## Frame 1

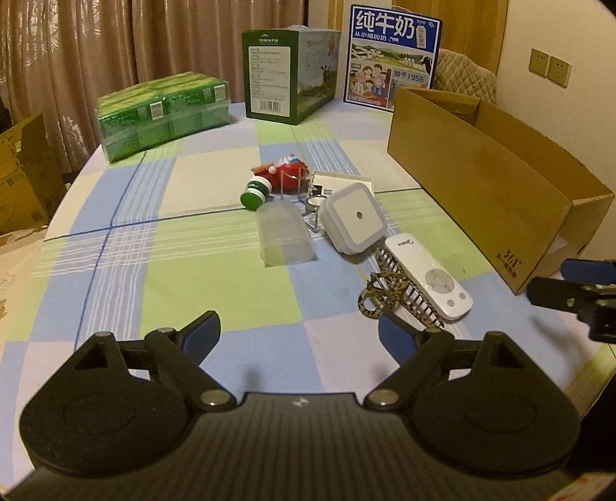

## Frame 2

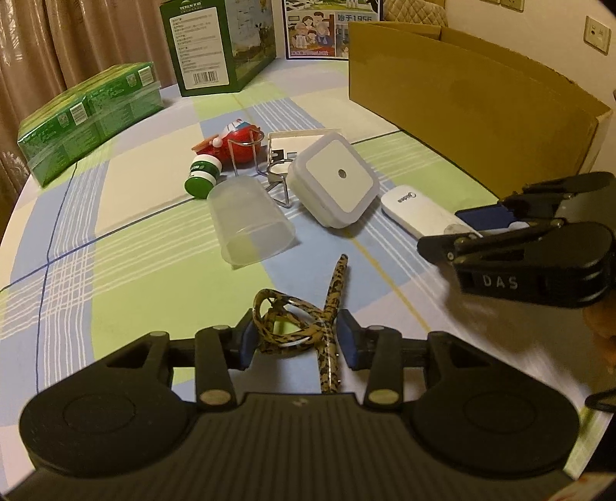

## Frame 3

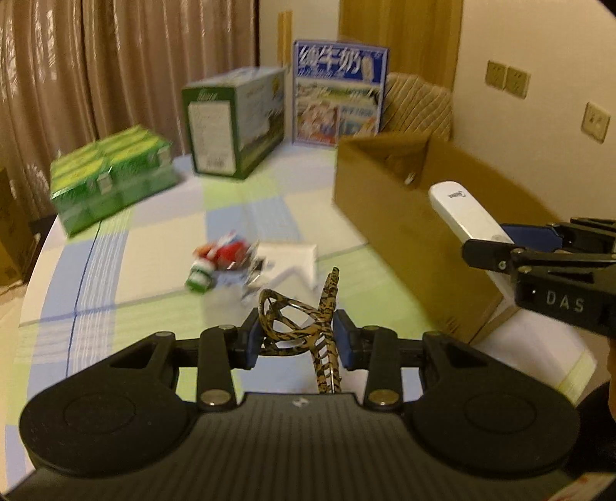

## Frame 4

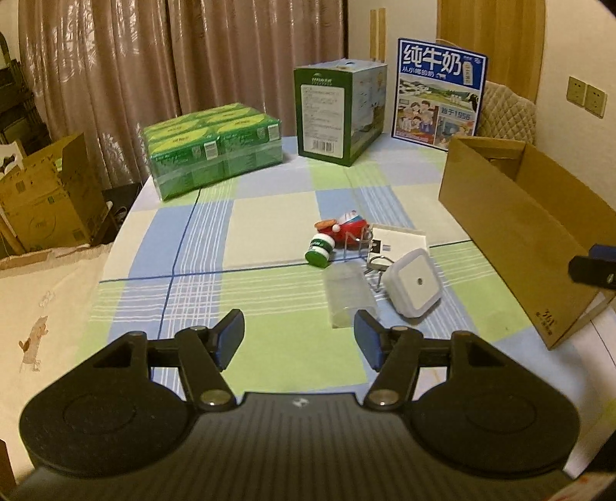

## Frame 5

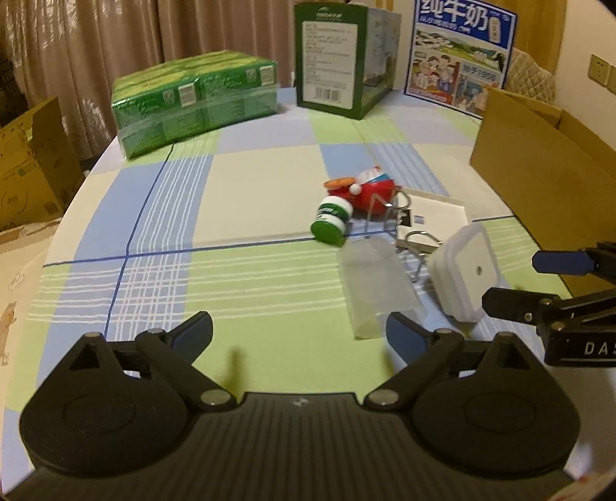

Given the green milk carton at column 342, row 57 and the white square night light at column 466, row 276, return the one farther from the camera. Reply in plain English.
I'd go with the green milk carton.
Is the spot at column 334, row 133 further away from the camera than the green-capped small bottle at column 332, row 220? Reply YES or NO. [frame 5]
YES.
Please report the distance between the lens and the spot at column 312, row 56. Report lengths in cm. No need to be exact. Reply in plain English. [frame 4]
126 centimetres.
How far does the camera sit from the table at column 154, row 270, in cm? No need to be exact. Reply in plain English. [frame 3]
Looks like 38 centimetres.
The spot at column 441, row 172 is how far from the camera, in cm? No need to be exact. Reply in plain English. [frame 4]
That's 57 centimetres.
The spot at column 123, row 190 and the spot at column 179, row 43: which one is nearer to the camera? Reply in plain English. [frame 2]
Should be the spot at column 123, row 190.
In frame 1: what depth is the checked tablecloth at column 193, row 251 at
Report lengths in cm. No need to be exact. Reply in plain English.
It's 30 centimetres away.
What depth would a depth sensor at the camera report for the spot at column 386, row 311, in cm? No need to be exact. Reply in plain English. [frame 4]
Its depth is about 31 centimetres.
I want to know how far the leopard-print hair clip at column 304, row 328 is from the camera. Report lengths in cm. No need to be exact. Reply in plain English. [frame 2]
Roughly 15 centimetres.
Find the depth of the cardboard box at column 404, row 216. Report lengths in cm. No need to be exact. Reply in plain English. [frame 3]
Roughly 33 centimetres.
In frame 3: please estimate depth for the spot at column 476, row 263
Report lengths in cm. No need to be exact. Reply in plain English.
Its depth is about 15 centimetres.
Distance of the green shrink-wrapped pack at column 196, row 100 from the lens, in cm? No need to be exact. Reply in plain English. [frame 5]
Roughly 36 centimetres from the viewpoint.
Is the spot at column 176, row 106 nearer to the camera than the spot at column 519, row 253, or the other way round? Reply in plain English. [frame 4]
Closer: the spot at column 519, row 253
